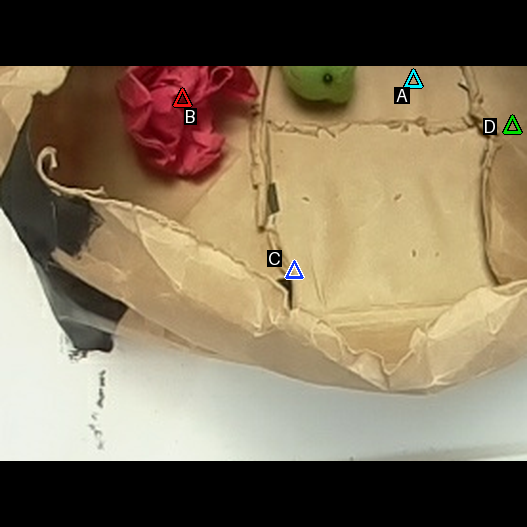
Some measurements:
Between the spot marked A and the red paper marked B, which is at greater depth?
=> the spot marked A
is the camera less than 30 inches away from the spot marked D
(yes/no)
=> yes
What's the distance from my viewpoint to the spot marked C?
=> 11.4 inches
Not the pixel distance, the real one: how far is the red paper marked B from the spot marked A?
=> 4.5 inches
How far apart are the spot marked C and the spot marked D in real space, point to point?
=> 4.8 inches
